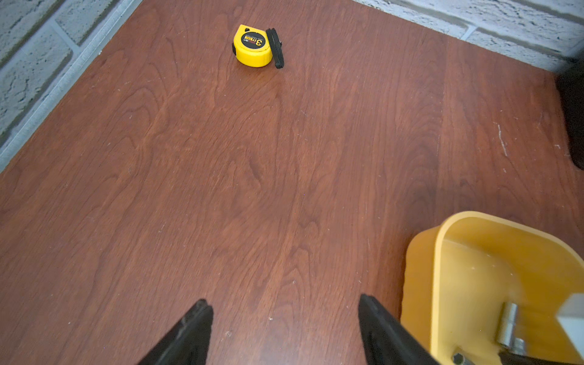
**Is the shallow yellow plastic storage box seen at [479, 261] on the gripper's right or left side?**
right

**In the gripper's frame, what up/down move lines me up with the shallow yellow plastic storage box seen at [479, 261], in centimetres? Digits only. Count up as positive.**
-11.1

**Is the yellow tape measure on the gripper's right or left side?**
left

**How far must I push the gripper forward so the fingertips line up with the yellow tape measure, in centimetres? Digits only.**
29.2

